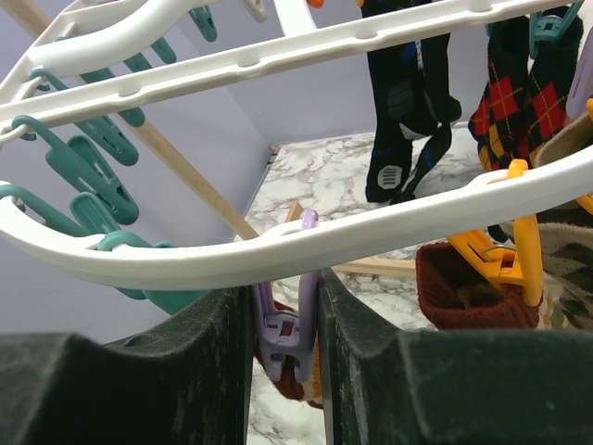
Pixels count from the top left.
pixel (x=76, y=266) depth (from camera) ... 4 inches
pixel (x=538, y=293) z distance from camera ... 6 inches
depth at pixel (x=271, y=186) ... 34 inches
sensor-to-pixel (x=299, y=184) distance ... 33 inches
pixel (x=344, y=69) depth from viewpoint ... 28 inches
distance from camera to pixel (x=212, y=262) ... 4 inches
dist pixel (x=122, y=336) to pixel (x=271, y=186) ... 18 inches
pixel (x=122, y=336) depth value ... 27 inches
